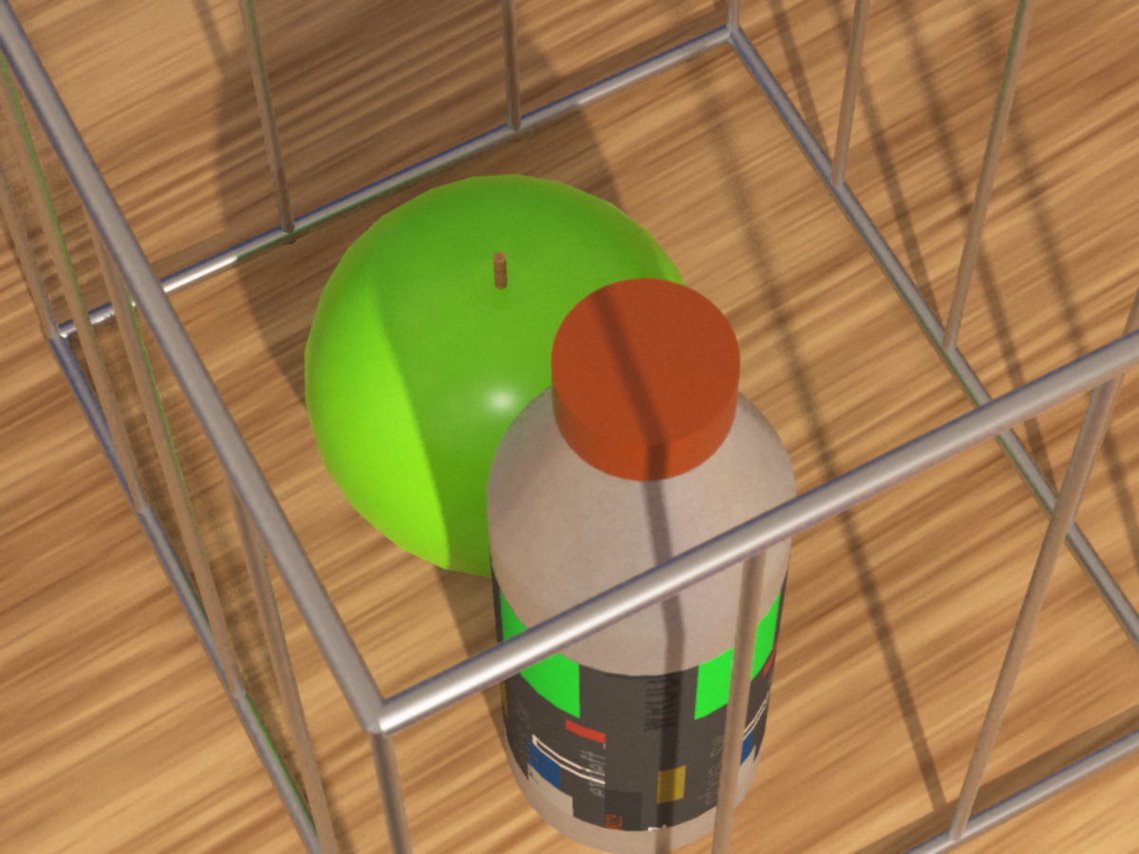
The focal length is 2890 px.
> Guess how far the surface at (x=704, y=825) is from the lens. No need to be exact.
587 millimeters
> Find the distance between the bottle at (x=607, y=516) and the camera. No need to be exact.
473 millimeters
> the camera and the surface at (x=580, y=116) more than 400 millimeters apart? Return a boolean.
true
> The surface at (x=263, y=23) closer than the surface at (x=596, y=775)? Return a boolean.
false
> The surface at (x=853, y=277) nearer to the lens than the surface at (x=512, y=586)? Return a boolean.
false
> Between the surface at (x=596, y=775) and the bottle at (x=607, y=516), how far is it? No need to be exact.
95 millimeters
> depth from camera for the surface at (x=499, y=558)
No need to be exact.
498 millimeters
